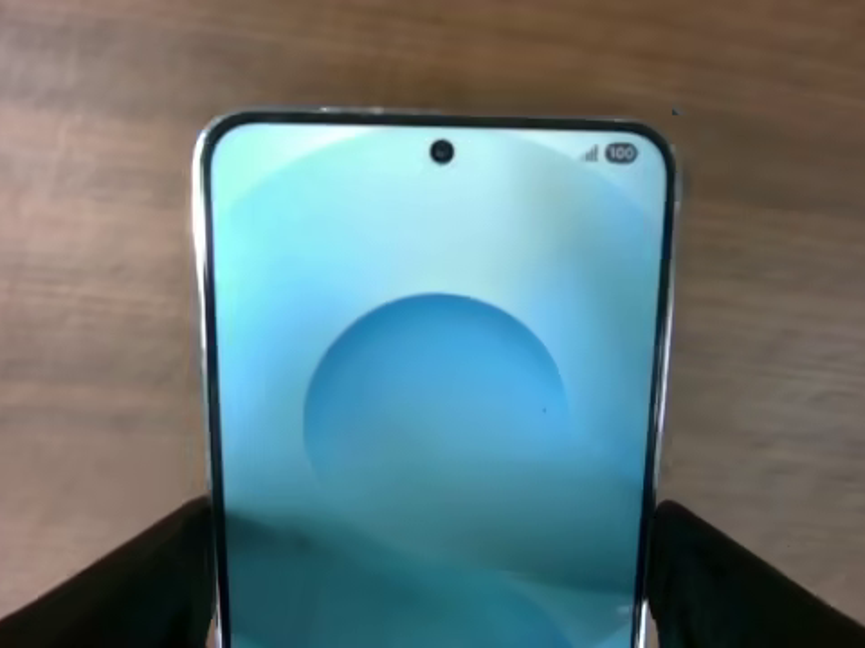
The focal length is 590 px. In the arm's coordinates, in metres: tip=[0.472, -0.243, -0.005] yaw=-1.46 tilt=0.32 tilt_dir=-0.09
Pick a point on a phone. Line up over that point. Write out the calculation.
Phone: pixel (435, 260)
Where the gripper would land: (436, 532)
Error right in the image ≈ -0.001 m
Error up in the image ≈ 0.044 m
Image right, in the arm's axes = (cos(yaw), sin(yaw)) = (cos(-1.46), sin(-1.46)) = (0.111, -0.994)
Image up, in the arm's axes = (-sin(yaw), cos(yaw)) = (0.994, 0.111)
Move = error right × image right + error up × image up = -0.001 × (0.111, -0.994) + 0.044 × (0.994, 0.111) = (0.044, 0.006) m
Goal = tip + move = (0.472, -0.243) + (0.044, 0.006) = (0.516, -0.237) m
Distance to move = √(0.044² + 0.006²) = 0.044 m
Already lined up (within 0.02 m)? 0.044 ≥ 0.02, so no
